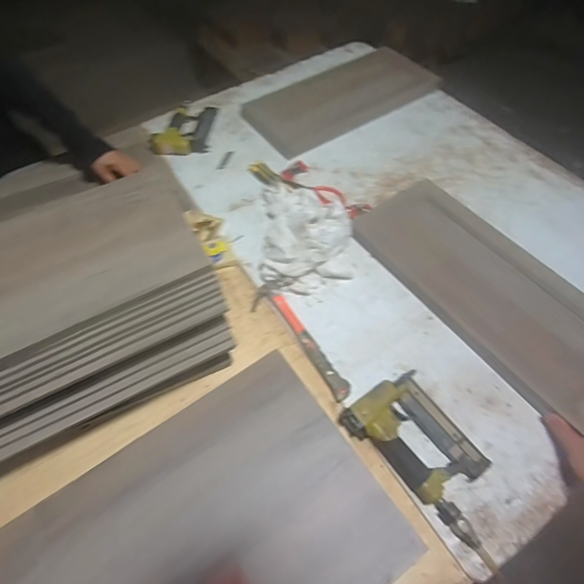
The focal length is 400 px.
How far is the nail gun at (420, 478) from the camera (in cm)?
61.0
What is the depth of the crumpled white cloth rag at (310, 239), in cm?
82.7
